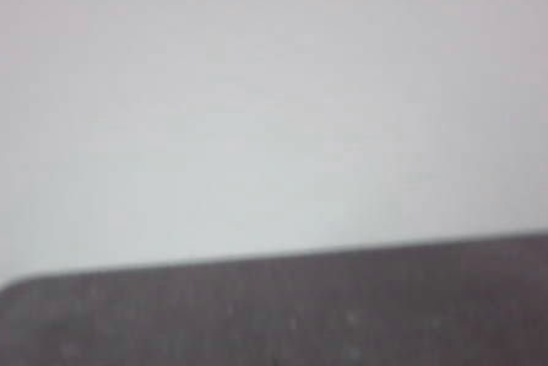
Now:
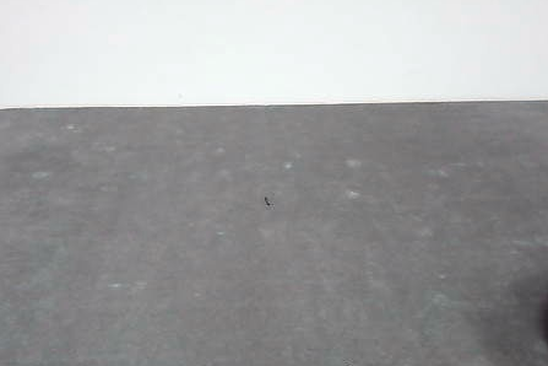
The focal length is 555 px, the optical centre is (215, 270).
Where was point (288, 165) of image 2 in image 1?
[293, 323]
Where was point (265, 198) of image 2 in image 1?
[273, 362]
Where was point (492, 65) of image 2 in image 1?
[473, 209]
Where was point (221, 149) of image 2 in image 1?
[231, 309]
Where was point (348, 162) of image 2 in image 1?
[348, 317]
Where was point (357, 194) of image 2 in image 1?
[357, 353]
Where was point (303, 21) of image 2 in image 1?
[296, 186]
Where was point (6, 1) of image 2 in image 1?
[37, 189]
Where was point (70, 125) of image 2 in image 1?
[94, 291]
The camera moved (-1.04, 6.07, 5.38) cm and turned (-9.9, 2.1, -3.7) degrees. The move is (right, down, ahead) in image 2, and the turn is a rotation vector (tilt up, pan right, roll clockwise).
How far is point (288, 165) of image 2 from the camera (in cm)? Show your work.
Same point in image 1: (293, 323)
Lens distortion: small
Without the rotation = (293, 323) rotated by (9.9, -2.1, 3.7) degrees = (272, 231)
Parallax in y = 231 - 165 = 66 px
Pixels from centre = 231 - 270 = -39 px
Depth = (focal length · move down - pixels from centre · move ahead) / parallax = (555 · 6.07 - (-39) · 5.38) / 66 = (3368.85 - (-209.82)) / 66 = 3578.67 / 66 = 54.2 cm
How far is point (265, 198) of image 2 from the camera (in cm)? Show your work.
Same point in image 1: (273, 362)
Lens distortion: small
Without the rotation = (273, 362) rotated by (9.9, -2.1, 3.7) degrees = (249, 268)
Parallax in y = 268 - 198 = 70 px
Pixels from centre = 268 - 270 = -2 px
Depth = (focal length · move down - pixels from centre · move ahead) / parallax = (555 · 6.07 - (-2) · 5.38) / 70 = (3368.85 - (-10.76)) / 70 = 3379.61 / 70 = 48.3 cm
